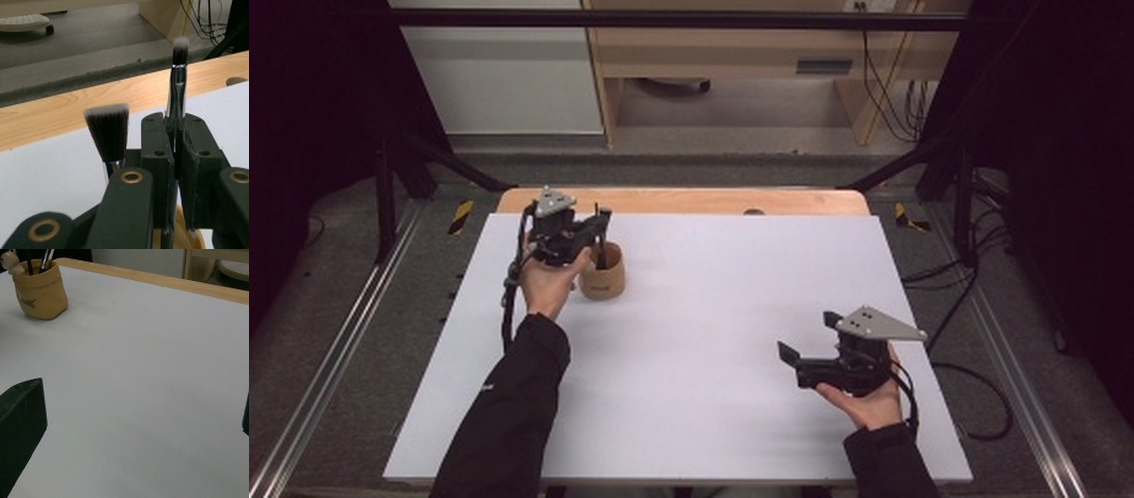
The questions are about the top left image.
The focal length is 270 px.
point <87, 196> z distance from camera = 10.0 inches
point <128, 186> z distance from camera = 2.6 inches
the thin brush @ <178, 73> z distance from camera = 3.5 inches
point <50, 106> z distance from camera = 14.7 inches
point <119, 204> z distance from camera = 2.4 inches
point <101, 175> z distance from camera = 10.7 inches
